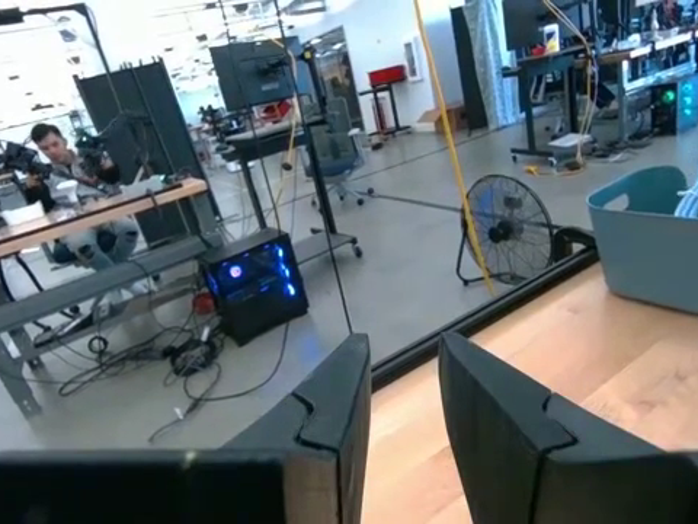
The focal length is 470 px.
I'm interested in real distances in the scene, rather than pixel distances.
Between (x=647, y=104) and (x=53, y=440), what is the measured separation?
18.525ft

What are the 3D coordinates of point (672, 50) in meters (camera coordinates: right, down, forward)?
(3.242, -2.120, 4.641)

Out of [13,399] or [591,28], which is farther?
[591,28]

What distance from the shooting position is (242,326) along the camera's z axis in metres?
2.682

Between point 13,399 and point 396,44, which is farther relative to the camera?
point 396,44

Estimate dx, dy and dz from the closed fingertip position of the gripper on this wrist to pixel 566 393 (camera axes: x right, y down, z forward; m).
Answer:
(0.195, 0.105, 0.333)

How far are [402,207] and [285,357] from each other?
95.83 inches

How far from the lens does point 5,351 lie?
244.2 centimetres

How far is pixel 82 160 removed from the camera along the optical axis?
2558mm

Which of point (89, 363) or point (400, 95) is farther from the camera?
point (400, 95)

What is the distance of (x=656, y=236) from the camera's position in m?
0.492

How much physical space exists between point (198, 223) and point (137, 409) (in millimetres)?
1057

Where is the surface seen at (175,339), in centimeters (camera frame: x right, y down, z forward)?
(-104.3, 46.8, 283.9)

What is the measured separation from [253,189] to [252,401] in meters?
1.609

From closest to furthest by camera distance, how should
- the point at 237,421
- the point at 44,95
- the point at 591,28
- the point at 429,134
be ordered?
1. the point at 237,421
2. the point at 44,95
3. the point at 591,28
4. the point at 429,134

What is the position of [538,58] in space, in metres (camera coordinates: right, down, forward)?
(1.877, -2.006, 4.623)

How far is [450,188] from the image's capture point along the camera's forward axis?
15.443 ft

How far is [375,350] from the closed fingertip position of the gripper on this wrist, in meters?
2.214

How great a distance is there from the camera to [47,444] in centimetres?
218.3

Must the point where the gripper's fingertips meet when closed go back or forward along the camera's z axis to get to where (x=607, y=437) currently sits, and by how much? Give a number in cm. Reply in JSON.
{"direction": "back", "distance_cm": 4.9}

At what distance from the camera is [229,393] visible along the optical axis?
87.58 inches

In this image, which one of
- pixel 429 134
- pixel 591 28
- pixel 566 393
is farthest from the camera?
pixel 429 134

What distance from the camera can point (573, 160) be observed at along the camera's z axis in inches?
180.95

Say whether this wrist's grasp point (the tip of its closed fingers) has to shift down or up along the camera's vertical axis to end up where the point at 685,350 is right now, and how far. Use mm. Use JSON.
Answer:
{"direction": "down", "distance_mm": 68}

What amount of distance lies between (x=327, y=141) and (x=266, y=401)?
2.062m

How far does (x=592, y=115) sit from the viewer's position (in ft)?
15.764

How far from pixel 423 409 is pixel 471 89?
636.6 centimetres
